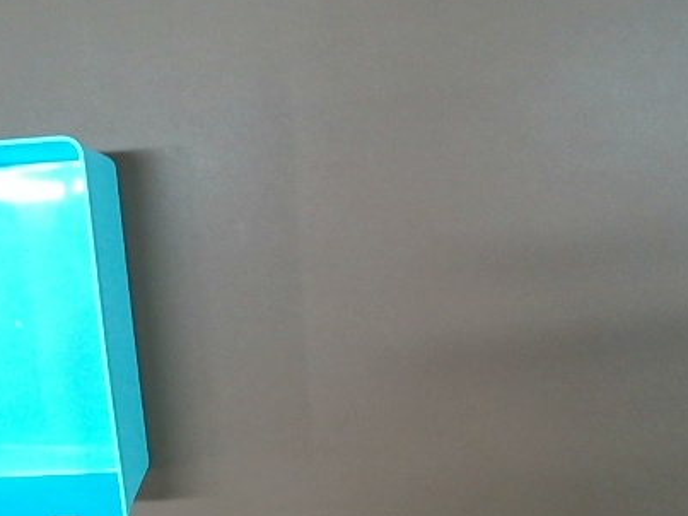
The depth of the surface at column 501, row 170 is 23.5in.
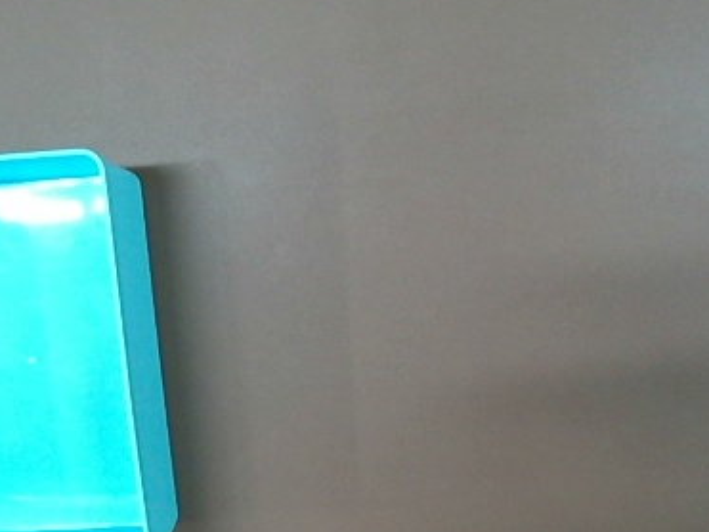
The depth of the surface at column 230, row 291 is 23.9in.
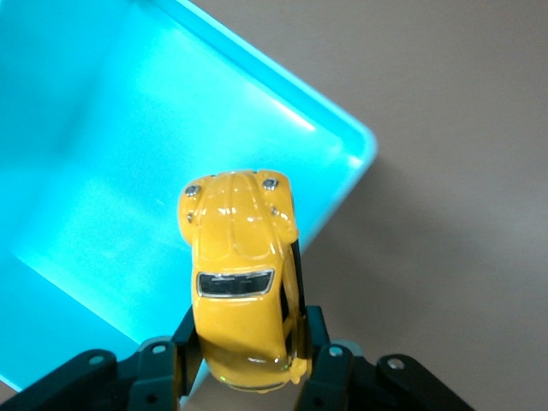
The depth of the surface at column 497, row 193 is 11.1in.
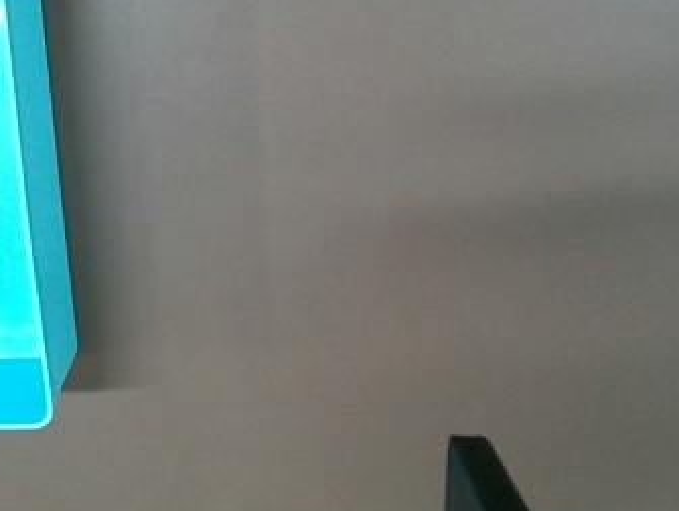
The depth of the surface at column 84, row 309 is 24.5in.
